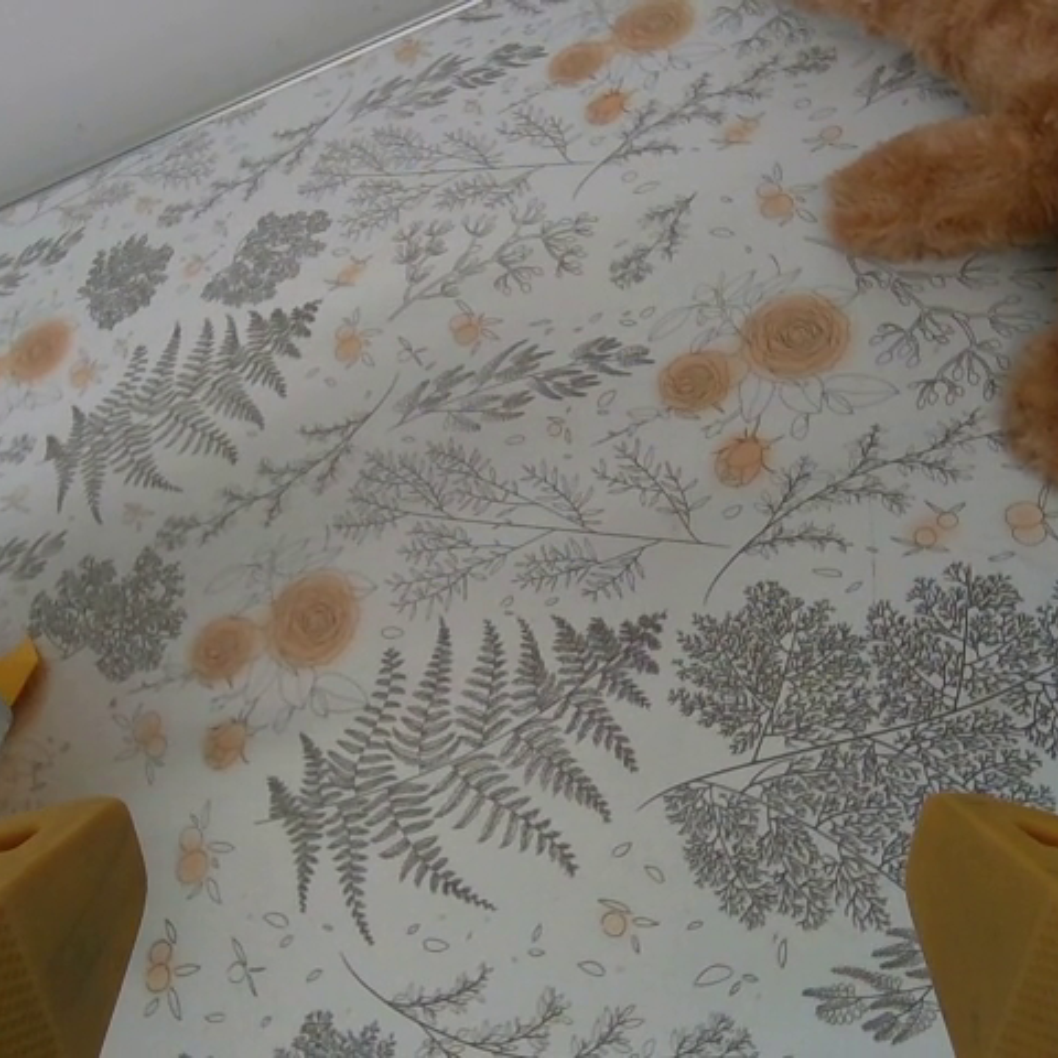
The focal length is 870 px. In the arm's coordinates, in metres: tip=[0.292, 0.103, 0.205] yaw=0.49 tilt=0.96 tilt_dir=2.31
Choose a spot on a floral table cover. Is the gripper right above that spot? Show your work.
Floral table cover: pixel (525, 552)
Where the gripper would land: (734, 912)
Offset right in the picture ≈ -0.064 m
Offset up in the picture ≈ 0.125 m
Picture right, in the arm's axes = (cos(yaw), sin(yaw)) = (cos(0.49), sin(0.49)) = (0.882, 0.471)
Picture up, in the arm's axes = (-sin(yaw), cos(yaw)) = (-0.471, 0.882)
Move = offset right · picture right + offset up · picture up = -0.064 · (0.882, 0.471) + 0.125 · (-0.471, 0.882) = (-0.115, 0.080) m
Goal = tip + move = (0.292, 0.103) + (-0.115, 0.080) = (0.177, 0.183) m
Length of the move = √((-0.115)² + 0.080²) = 0.140 m
Lined up (within 0.02 m)? 0.140 ≥ 0.02, so no
